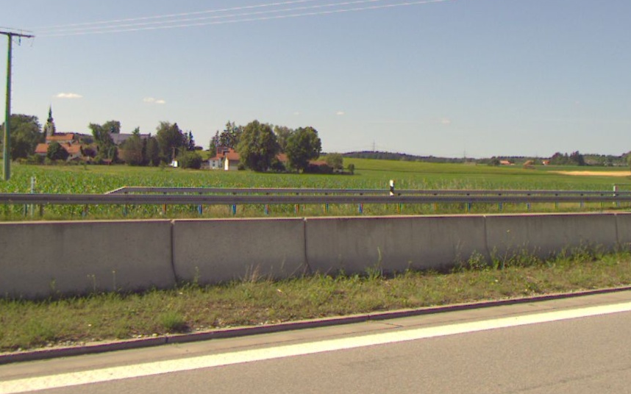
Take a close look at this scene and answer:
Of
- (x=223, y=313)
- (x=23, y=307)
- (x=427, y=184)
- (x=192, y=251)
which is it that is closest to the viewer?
(x=23, y=307)

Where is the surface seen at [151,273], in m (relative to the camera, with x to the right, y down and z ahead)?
(-1.86, 0.83, 8.08)

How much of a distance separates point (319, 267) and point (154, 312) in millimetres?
3111

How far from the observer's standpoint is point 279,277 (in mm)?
8802

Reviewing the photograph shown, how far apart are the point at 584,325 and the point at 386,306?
201 centimetres

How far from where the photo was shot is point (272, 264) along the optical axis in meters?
9.09

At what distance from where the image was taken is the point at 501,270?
1074 centimetres

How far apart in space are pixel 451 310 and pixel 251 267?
233 cm

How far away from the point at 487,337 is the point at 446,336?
451mm

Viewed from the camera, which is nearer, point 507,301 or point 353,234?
point 507,301

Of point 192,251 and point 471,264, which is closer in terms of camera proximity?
point 192,251

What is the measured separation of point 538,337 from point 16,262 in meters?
5.17

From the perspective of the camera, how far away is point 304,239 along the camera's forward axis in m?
9.61

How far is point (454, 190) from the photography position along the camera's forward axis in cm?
3095

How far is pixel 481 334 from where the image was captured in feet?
23.9

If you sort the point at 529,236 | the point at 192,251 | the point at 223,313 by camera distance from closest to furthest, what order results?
the point at 223,313 → the point at 192,251 → the point at 529,236

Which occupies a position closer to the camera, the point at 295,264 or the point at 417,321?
the point at 417,321

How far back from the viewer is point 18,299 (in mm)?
6913

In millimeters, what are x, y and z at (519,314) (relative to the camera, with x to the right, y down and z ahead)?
(2179, 1224, 8321)

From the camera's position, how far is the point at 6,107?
56243 millimetres

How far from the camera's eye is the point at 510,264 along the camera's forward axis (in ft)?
36.6

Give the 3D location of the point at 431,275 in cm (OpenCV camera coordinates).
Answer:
(151, 100, 1006)

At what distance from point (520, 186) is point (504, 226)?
2291cm
